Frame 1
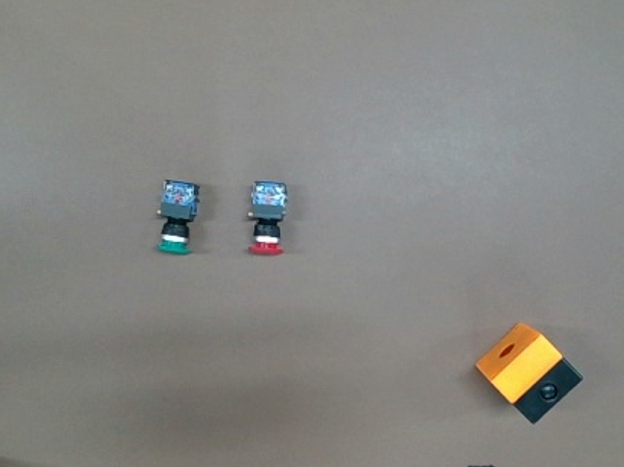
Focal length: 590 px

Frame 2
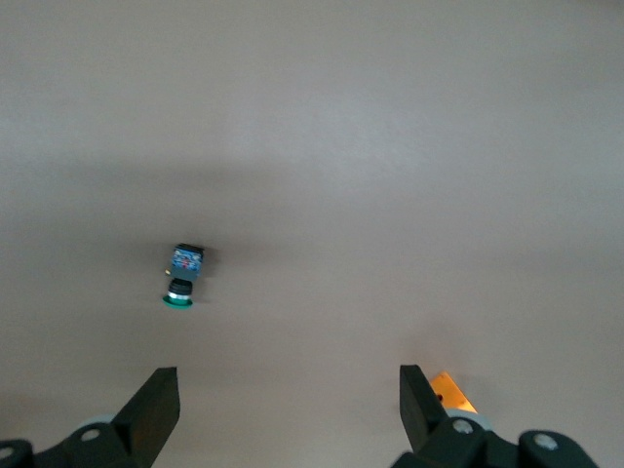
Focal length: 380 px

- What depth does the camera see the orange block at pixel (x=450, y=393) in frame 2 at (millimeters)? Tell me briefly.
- 523 mm or so.
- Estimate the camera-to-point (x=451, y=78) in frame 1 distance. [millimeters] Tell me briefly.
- The depth is 650 mm.
